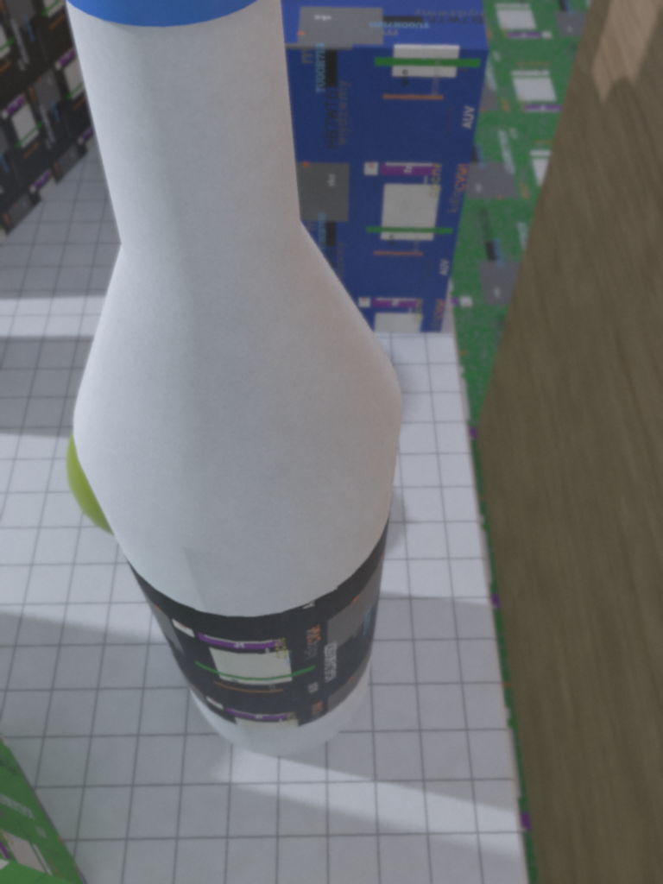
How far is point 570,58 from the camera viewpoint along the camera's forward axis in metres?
2.033

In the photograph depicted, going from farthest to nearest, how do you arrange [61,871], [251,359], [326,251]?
[326,251] > [61,871] > [251,359]

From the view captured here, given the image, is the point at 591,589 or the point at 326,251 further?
the point at 591,589

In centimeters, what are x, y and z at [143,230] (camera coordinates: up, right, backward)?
(3.3, -3.0, -12.8)

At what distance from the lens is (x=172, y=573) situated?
0.184 meters

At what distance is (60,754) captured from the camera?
323mm

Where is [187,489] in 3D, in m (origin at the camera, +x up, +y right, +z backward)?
(-0.009, -0.028, -0.160)

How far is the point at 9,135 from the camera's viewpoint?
458 millimetres

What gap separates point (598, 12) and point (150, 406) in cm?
78.9

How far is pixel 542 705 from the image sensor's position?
1000 mm

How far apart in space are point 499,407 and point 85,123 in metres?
0.829

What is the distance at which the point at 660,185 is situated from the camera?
63.3cm

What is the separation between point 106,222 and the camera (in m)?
0.494

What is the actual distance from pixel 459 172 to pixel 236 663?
23.6 centimetres

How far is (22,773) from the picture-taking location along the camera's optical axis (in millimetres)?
315

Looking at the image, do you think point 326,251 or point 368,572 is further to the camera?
point 326,251

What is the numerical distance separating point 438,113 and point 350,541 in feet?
0.713
